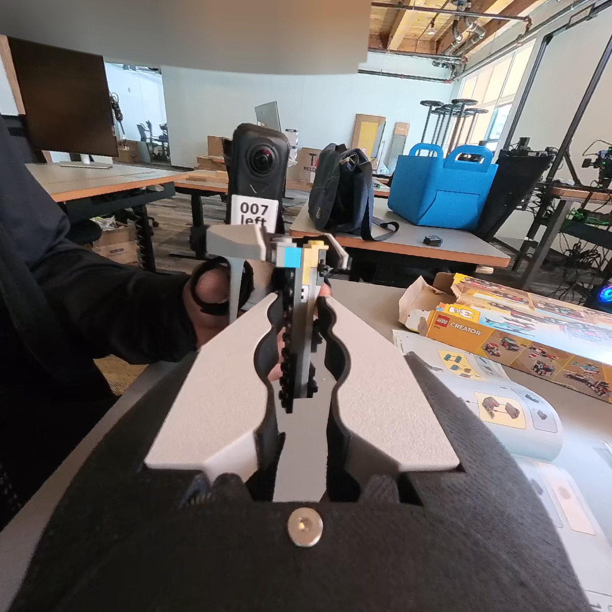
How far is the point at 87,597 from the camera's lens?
0.131 ft

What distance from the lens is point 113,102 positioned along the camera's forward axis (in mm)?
1821

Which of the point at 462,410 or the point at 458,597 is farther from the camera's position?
the point at 462,410

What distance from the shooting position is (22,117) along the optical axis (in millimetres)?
1826

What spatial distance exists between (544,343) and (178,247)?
3.211m

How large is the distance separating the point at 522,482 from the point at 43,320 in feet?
1.232

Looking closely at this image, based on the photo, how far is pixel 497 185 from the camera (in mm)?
1303

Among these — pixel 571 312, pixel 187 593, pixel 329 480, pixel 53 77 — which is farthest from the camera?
pixel 53 77

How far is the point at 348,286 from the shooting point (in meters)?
0.571

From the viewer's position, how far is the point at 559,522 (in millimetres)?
207

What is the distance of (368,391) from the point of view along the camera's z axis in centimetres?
8.1

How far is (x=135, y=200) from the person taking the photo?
1684 mm

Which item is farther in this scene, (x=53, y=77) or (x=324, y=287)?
(x=53, y=77)

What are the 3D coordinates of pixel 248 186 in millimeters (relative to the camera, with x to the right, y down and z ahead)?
(-47, -97, 251)

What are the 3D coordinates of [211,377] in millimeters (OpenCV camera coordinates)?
(-27, 21, 84)

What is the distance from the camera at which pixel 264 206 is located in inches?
10.28

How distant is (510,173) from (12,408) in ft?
5.370

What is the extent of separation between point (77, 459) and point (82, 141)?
2.248 metres

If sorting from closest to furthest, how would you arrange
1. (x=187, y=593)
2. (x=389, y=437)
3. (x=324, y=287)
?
(x=187, y=593) → (x=389, y=437) → (x=324, y=287)

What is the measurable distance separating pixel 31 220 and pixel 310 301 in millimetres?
340

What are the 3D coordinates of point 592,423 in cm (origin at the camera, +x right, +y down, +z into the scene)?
(30.3, 12.5, 30.9)

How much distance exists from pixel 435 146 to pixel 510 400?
158.7cm

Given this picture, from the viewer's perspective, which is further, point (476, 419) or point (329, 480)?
point (329, 480)
